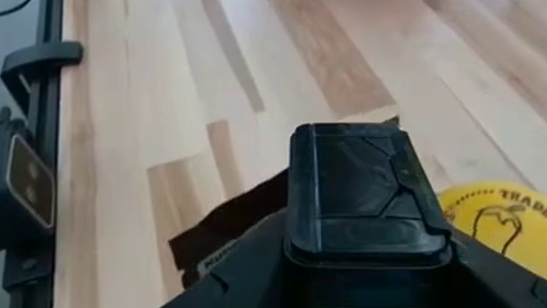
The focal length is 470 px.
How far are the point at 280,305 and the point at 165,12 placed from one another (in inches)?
16.15

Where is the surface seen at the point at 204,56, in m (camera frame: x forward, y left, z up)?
(0.394, 0.055, 0.080)

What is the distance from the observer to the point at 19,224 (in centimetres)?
25.2

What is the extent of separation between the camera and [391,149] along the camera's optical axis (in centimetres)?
10.7

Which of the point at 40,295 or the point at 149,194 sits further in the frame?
the point at 149,194

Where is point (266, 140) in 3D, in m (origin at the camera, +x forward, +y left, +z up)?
(0.320, 0.004, 0.009)

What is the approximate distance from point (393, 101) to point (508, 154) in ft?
0.28

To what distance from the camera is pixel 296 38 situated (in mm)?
401

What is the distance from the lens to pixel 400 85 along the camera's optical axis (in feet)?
1.14

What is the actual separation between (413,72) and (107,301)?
0.26 m

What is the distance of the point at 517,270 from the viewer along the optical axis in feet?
0.24

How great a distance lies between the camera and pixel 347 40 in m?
0.39

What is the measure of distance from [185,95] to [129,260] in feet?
0.46

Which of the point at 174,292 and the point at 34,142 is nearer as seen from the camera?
the point at 174,292

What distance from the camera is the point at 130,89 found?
0.37 meters

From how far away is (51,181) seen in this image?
0.954 feet

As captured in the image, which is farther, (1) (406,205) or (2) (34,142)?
(2) (34,142)

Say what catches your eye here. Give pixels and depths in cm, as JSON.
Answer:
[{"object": "pepper tin", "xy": [368, 219], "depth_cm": 8.7}]
